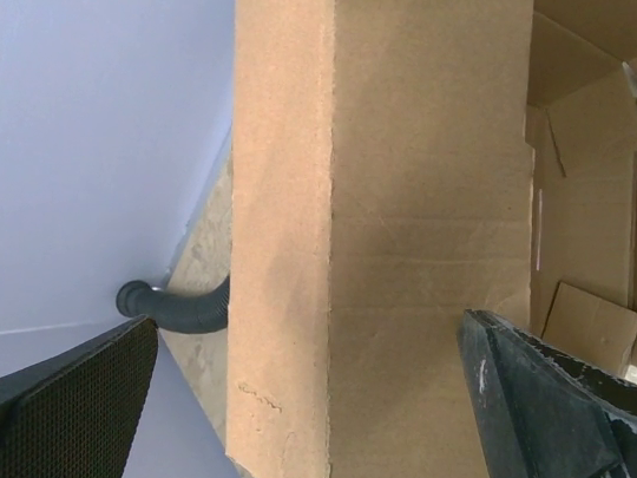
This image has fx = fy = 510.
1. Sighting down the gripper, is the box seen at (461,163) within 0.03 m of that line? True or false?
False
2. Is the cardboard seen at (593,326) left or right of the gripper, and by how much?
Looks like 17.9 cm right.
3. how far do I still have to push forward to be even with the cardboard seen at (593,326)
About 10.1 cm along the axis.
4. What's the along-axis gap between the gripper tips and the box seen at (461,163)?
It's 3.3 cm.
